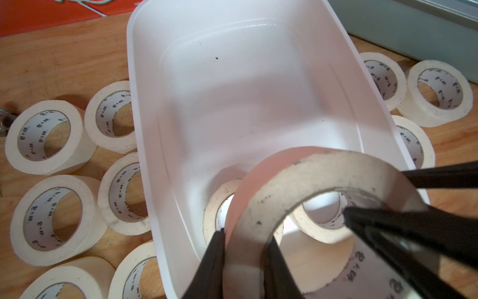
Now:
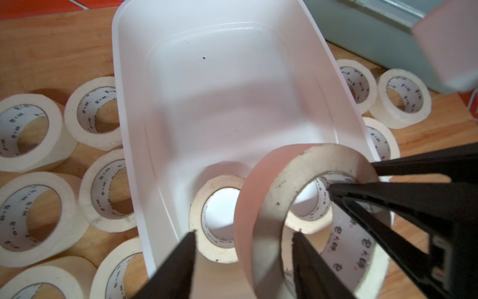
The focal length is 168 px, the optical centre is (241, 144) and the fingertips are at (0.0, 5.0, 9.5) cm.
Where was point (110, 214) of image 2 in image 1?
[127, 217]
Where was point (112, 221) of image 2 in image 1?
[128, 224]
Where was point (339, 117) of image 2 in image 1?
[363, 114]
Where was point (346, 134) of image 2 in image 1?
[371, 133]
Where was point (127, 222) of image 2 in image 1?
[142, 225]
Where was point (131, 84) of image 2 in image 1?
[144, 87]
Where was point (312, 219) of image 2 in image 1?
[334, 227]
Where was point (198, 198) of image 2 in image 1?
[212, 203]
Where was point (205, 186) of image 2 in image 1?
[219, 190]
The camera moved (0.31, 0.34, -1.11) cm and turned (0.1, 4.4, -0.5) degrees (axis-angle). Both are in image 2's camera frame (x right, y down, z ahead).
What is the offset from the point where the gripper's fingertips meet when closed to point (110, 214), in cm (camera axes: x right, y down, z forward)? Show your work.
In image 1: (127, 217)
Lens distortion: small
With the camera's turn undone = (127, 217) rotated by (-0.1, -4.4, 0.5) degrees = (106, 221)
Parallax in y = 221 − 214 = 7 px, too small to triangulate
Depth ≈ 24.6 cm
Right of the camera ≈ -19.2 cm
Down from the camera ≈ 9.6 cm
From the fingertips = (right, down, depth) − fingertips = (-19.2, 9.6, 24.6) − (0.0, 5.0, 9.5) = (-19.2, 4.6, 15.1) cm
Is that point where the fingertips would close? no
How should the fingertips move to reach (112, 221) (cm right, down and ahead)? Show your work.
In image 1: (128, 224)
Lens distortion: small
With the camera's turn undone = (128, 224) rotated by (-0.1, -4.4, 0.5) degrees = (107, 228)
Parallax in y = 228 − 221 = 7 px, too small to triangulate
Depth ≈ 23.4 cm
Right of the camera ≈ -18.1 cm
Down from the camera ≈ 10.0 cm
From the fingertips = (right, down, depth) − fingertips = (-18.1, 10.0, 23.4) − (0.0, 5.0, 9.5) = (-18.1, 5.0, 13.9) cm
Is that point where the fingertips would close? no
